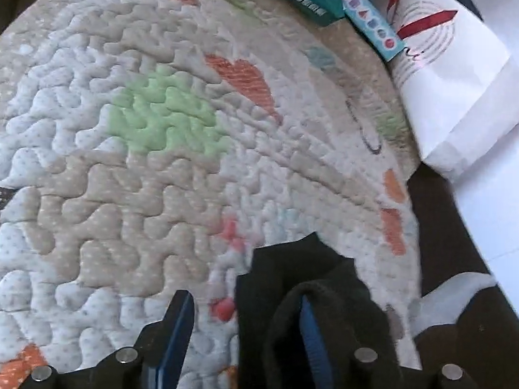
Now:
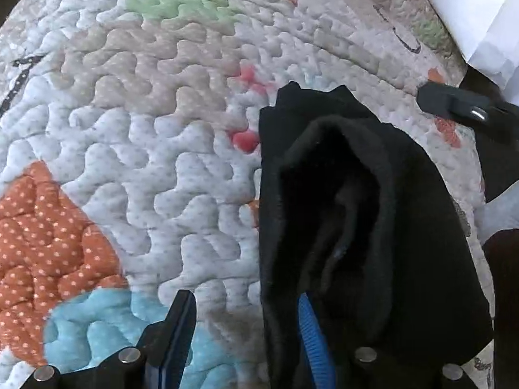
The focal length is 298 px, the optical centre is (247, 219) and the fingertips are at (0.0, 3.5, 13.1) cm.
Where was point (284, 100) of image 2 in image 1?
[260, 259]
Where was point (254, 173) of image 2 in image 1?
[230, 341]
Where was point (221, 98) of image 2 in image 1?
[205, 265]
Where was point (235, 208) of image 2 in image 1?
[215, 377]
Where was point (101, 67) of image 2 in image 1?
[84, 227]
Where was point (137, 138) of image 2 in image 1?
[129, 324]
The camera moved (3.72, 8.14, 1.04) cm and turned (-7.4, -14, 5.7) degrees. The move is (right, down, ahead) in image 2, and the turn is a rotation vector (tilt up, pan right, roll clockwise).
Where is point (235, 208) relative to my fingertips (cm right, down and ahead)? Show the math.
Match in image 1: (215, 377)
Lens distortion: too large to triangulate
Depth: about 16.3 cm
Right of the camera = (x - centre x) * depth / focal length = (235 - 247) * 16.3 / 298 = -0.7 cm
Down from the camera = (y - centre y) * depth / focal length = (208 - 219) * 16.3 / 298 = -0.6 cm
From the fingertips = (right, down, depth) - fingertips = (-0.7, -0.6, 16.3) - (0.0, 3.5, 13.1) = (-0.7, -4.1, 3.2) cm
Is that point where the fingertips would close? no
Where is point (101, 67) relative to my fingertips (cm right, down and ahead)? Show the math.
Match in image 1: (84, 227)
Lens distortion: too large to triangulate
Depth: about 14.4 cm
Right of the camera: about -8.6 cm
Down from the camera: about -9.0 cm
From the fingertips = (right, down, depth) - fingertips = (-8.6, -9.0, 14.4) - (0.0, 3.5, 13.1) = (-8.6, -12.5, 1.3) cm
Is that point where the fingertips would close? no
